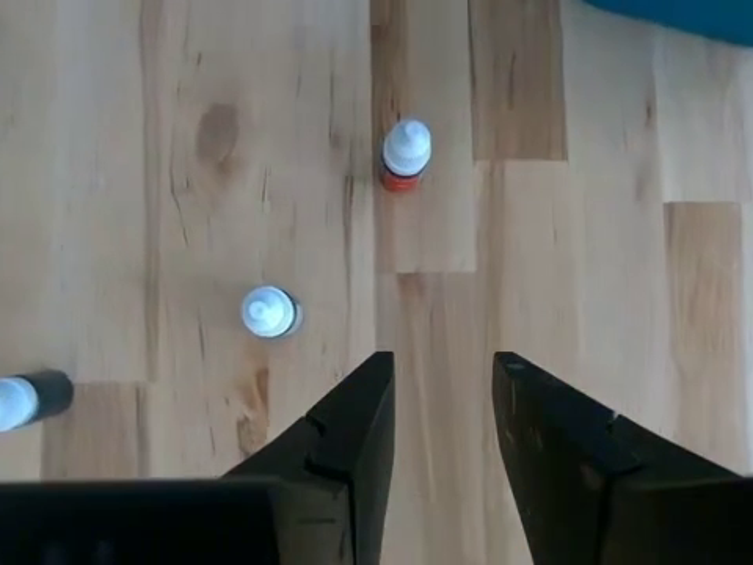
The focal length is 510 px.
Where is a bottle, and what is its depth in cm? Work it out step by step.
Pixel: (408, 140)
Edges: (383, 156), (430, 156)
Size in the image = 430 − 383 = 47 px
True size ≈ 1.7 cm
Distance from the camera = focal length × true size ÷ size in the image = 510 × 1.7 ÷ 47 = 18.4 cm
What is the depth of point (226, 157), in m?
0.215
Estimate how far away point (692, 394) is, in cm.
22.7
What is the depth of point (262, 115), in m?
0.218
